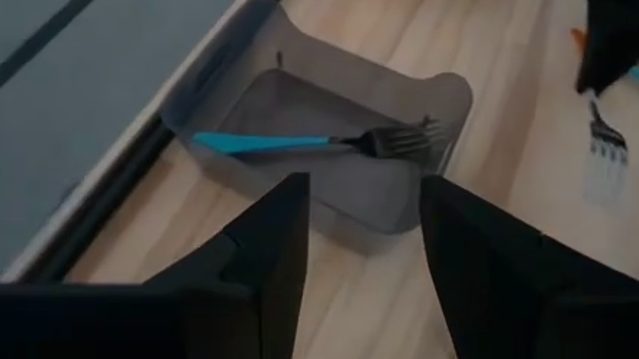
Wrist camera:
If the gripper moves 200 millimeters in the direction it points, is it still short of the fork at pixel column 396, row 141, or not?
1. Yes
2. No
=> 1
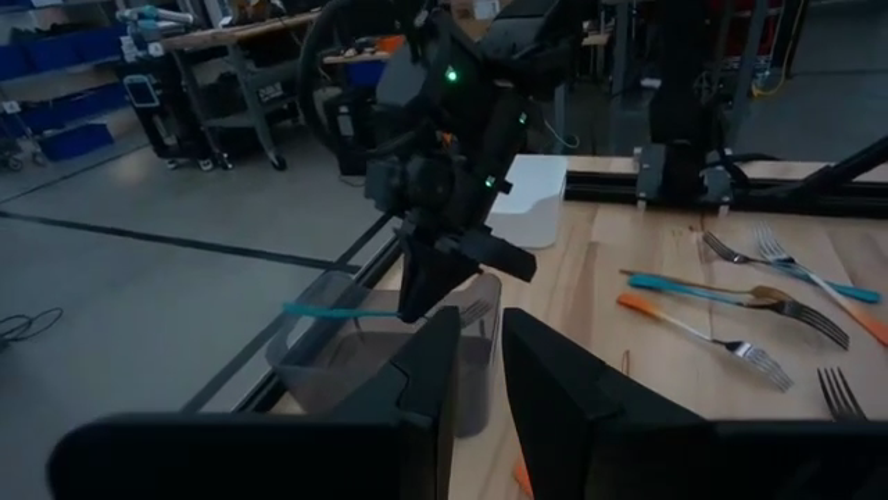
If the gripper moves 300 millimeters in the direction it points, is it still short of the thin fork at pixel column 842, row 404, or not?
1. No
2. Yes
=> 1
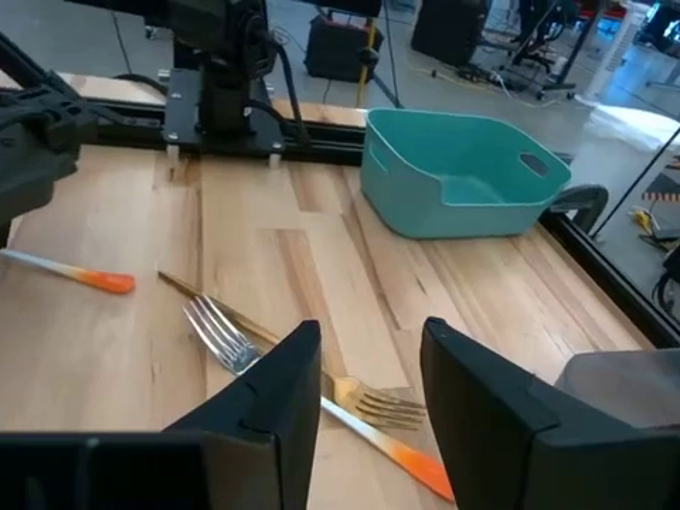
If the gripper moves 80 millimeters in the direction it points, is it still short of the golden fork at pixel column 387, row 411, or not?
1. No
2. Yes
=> 2
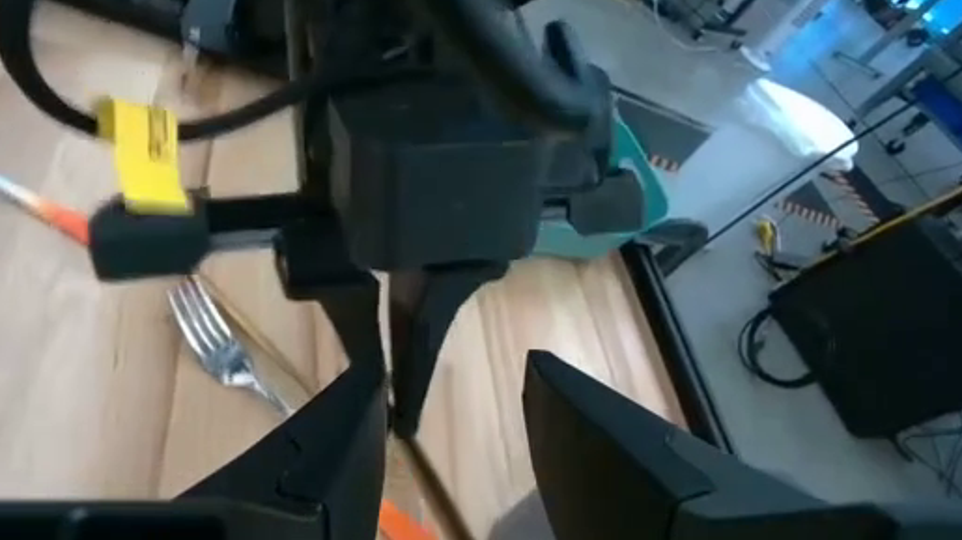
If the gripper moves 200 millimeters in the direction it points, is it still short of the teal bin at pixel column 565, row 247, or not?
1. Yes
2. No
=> 1
